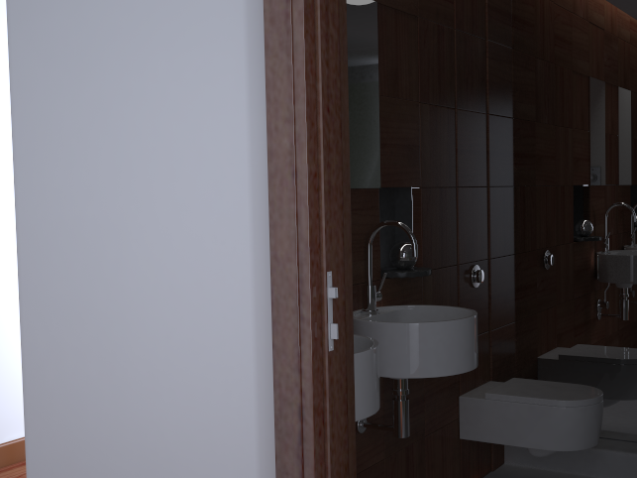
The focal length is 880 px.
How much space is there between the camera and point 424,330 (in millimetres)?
2602

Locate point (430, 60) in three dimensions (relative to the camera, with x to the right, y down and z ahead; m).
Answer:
(0.43, -0.68, 3.35)

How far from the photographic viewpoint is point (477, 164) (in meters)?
3.73

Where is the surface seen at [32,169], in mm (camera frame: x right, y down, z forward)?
(-612, -150, 1924)

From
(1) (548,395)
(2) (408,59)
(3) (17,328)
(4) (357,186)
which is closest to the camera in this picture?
(4) (357,186)

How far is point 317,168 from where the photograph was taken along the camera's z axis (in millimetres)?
1492

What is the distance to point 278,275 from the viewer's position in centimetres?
151

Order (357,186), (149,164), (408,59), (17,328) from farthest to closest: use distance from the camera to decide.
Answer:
(17,328) → (408,59) → (357,186) → (149,164)

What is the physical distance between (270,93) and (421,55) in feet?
6.25

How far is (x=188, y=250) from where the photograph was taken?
1689mm

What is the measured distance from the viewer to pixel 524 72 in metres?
4.00

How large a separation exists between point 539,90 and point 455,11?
681 mm

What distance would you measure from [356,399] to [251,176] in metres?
0.77

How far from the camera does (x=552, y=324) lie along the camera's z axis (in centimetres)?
399

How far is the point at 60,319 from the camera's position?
6.24 ft

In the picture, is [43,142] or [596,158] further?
[596,158]

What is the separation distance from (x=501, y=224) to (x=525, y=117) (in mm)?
517

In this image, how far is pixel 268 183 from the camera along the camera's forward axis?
1510 millimetres

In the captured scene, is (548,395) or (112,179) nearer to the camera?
(112,179)

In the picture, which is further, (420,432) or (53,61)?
(420,432)

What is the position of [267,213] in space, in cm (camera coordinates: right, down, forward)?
(-9, -5, 158)

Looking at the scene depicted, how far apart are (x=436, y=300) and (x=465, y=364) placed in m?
0.76

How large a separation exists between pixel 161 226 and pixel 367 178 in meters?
1.33
